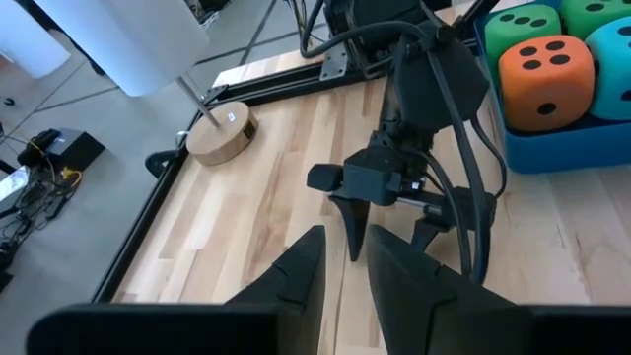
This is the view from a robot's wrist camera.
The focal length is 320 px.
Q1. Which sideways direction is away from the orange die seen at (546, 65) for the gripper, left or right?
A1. left

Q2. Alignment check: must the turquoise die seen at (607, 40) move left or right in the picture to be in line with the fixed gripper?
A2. left

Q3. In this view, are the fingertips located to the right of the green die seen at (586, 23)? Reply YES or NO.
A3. NO

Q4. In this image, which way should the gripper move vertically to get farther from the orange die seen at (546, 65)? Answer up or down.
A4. down

